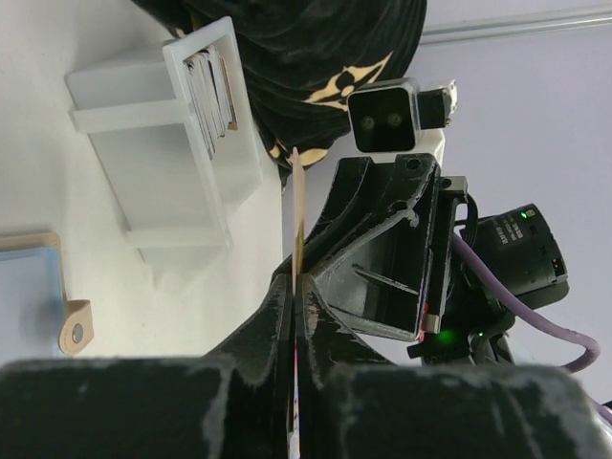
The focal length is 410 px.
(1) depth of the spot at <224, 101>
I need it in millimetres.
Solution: approximately 292 mm
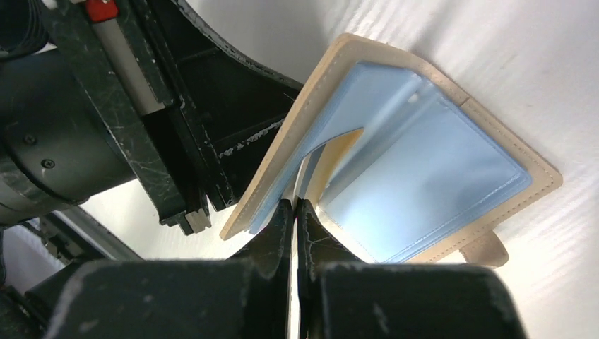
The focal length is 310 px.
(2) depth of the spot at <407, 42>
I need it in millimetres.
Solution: approximately 143 mm
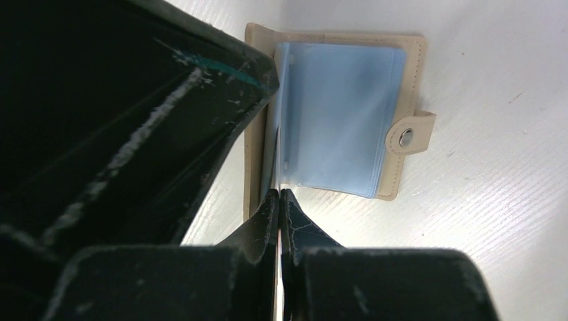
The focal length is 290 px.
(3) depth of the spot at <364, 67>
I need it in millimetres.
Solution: approximately 169 mm
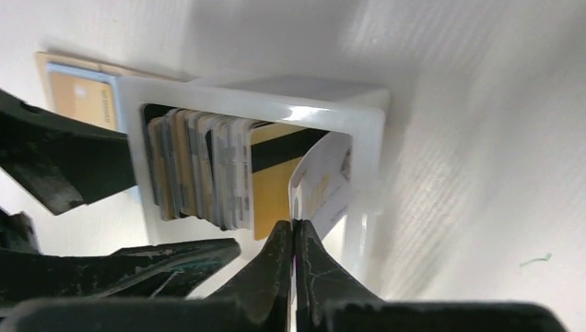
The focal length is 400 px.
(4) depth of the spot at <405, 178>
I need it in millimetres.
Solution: approximately 227 mm
